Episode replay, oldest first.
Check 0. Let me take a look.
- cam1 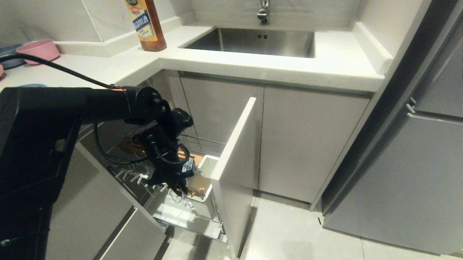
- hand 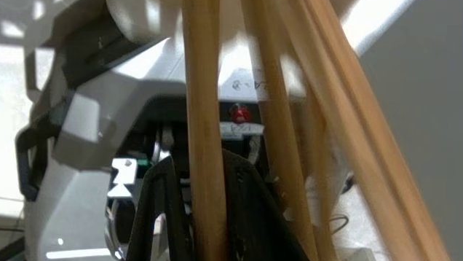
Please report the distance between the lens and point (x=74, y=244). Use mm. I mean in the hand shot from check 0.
760mm
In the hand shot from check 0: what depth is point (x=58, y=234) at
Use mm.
731mm
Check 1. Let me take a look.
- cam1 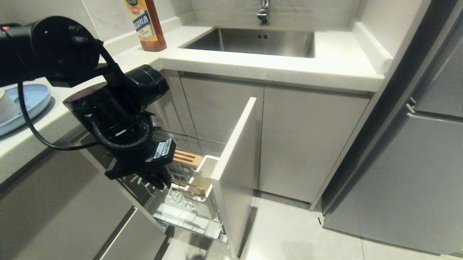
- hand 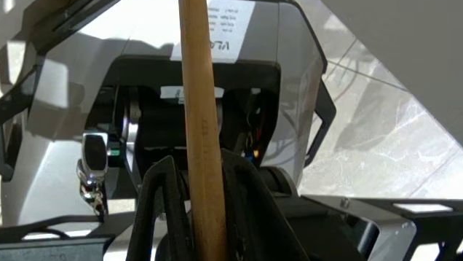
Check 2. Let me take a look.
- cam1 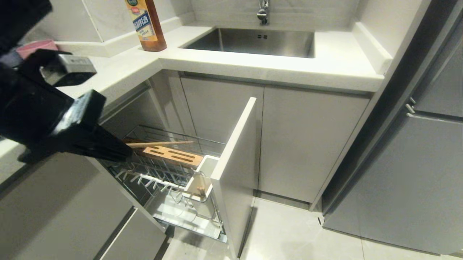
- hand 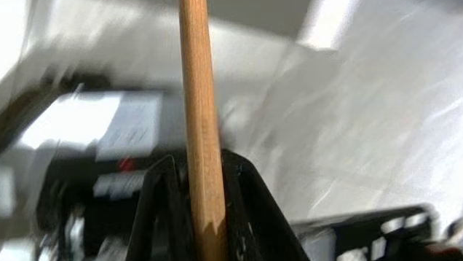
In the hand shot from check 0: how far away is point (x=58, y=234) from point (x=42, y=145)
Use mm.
179mm
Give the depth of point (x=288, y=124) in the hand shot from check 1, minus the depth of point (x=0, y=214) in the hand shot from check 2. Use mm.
128mm
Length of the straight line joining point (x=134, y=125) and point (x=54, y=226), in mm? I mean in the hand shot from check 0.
254mm
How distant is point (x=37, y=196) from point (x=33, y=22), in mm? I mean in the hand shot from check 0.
273mm
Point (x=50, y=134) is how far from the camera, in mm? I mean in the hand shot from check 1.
672mm
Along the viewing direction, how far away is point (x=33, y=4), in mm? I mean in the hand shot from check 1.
786mm
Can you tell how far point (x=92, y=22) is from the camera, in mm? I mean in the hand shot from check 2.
935mm
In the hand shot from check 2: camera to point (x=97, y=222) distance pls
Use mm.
810mm
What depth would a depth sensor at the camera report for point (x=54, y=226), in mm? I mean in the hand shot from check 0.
718mm
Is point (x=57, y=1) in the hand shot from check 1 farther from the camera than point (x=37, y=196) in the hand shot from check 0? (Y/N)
Y
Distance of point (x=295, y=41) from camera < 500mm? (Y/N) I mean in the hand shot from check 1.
N
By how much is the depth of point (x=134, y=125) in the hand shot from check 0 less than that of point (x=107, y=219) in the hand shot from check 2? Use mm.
214mm
